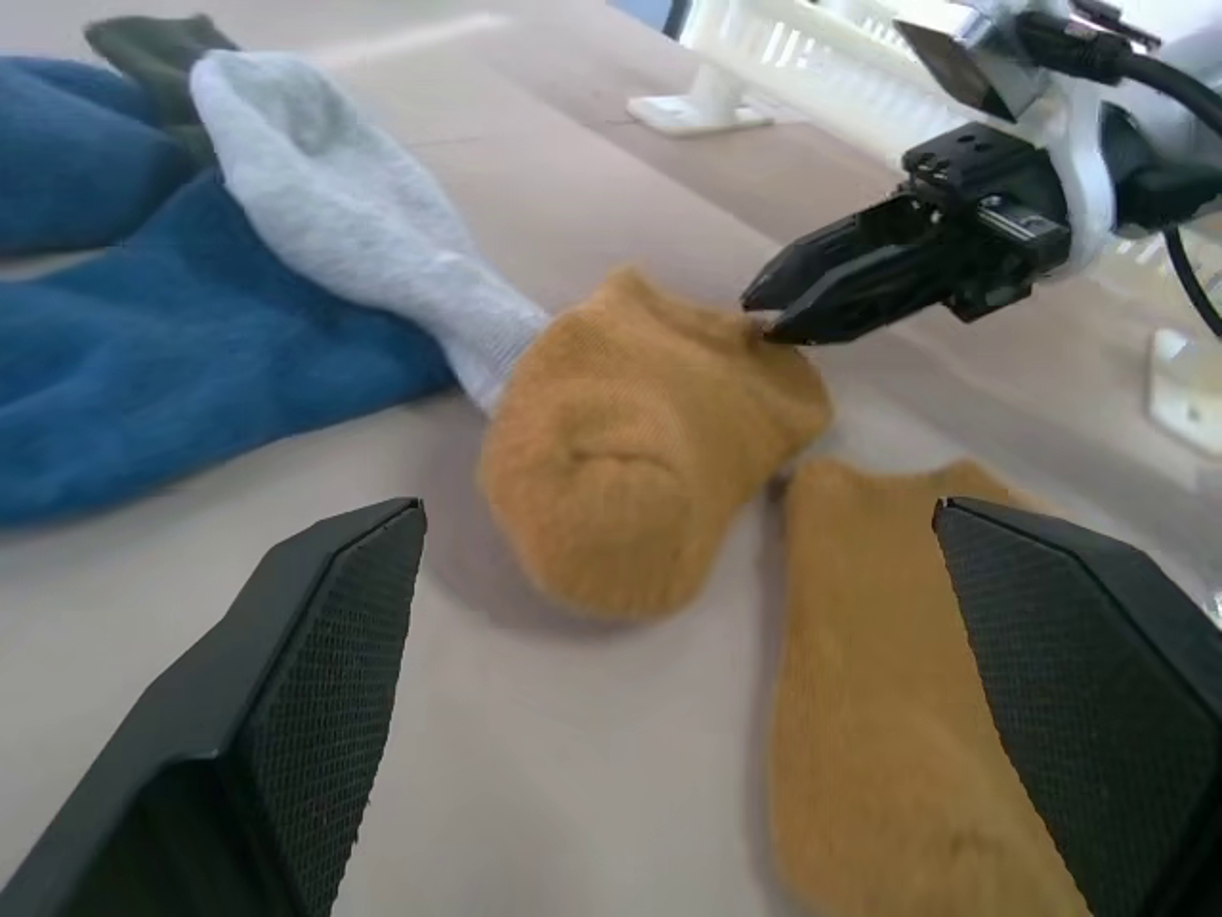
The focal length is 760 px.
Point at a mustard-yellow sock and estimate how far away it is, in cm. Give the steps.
Position in the image: (652, 411)
Edges: (522, 357), (732, 519)
Size in pixels = √((732 - 522)² + (519 - 357)²) = 265 px
Actual size ≈ 7.0 cm
Distance from the camera = focal length · actual size / size in pixels = 760 · 7.0 / 265 = 20.1 cm
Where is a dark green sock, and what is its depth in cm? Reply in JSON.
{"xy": [155, 48], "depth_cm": 26.6}
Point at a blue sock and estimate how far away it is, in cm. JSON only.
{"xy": [180, 352], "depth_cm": 17.2}
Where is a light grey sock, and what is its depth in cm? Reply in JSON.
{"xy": [337, 199], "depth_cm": 21.4}
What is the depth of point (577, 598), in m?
0.167
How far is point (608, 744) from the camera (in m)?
0.151
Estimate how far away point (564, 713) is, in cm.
15.3
